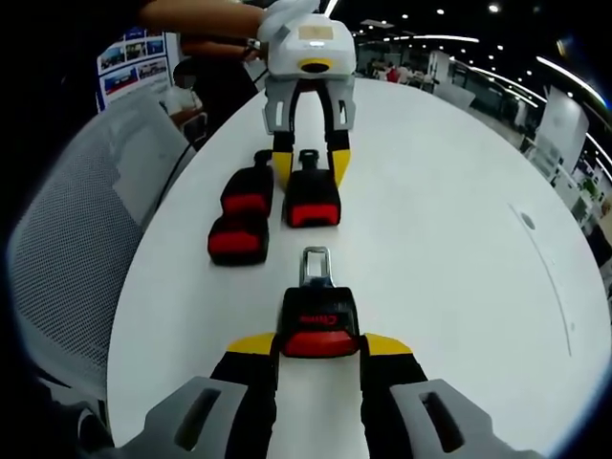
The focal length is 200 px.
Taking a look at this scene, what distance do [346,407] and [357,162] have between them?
29.3 cm

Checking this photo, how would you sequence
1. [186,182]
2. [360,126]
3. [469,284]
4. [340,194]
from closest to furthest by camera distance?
[469,284], [340,194], [186,182], [360,126]

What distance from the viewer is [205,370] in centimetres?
11.2

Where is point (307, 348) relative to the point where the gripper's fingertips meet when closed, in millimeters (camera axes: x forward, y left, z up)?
(-23, 7, -2)

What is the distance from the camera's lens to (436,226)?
0.657ft

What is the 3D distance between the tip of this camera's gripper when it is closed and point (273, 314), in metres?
0.040

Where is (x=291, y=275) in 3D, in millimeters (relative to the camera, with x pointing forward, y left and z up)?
(166, 18, -33)

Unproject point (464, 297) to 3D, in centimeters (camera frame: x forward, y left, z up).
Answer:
(14.4, -14.2, -5.7)

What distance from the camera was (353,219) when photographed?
0.206m

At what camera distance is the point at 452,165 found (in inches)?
11.64

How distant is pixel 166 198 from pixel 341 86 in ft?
0.919

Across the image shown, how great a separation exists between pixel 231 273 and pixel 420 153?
1.180ft

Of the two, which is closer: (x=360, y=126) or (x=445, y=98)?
(x=360, y=126)

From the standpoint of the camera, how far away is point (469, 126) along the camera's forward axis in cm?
53.8

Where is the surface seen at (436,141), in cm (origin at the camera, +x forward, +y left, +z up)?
(36.6, -28.6, 22.1)

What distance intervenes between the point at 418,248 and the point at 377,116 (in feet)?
1.401

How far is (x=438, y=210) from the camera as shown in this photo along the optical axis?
0.710ft

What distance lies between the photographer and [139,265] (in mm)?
170

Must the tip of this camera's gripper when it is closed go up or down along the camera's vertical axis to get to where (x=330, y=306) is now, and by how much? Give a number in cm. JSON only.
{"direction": "up", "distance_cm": 2.0}

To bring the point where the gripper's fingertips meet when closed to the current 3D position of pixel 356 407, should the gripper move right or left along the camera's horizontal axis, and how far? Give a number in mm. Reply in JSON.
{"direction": "right", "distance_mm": 26}

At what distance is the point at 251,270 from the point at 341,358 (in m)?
0.103

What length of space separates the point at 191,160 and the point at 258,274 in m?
0.296

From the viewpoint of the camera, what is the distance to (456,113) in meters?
0.685

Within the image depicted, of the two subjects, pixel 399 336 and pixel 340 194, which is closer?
pixel 399 336

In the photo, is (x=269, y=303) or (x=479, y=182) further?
(x=479, y=182)

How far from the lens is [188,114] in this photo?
4.318 feet

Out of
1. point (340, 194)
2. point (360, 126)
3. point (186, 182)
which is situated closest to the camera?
point (340, 194)
